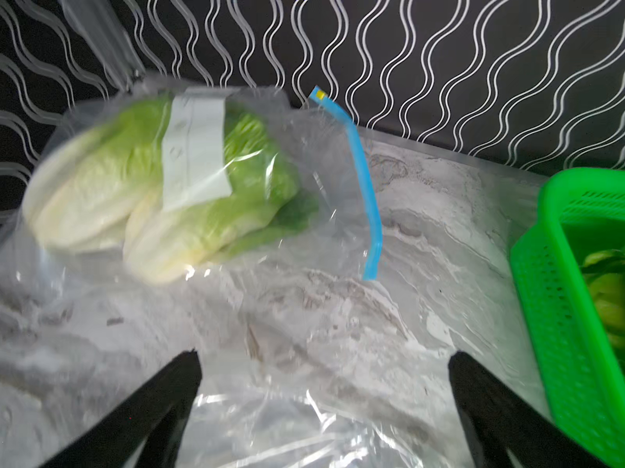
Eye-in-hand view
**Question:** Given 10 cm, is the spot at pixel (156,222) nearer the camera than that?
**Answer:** No

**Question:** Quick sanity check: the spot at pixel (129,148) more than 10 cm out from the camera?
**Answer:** Yes

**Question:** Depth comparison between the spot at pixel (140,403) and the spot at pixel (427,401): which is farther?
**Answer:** spot at pixel (427,401)

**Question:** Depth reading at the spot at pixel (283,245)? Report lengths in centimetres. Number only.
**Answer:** 30.4

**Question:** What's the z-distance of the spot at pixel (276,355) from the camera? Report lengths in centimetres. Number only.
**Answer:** 25.9

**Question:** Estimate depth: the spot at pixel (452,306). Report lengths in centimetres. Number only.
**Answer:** 28.4

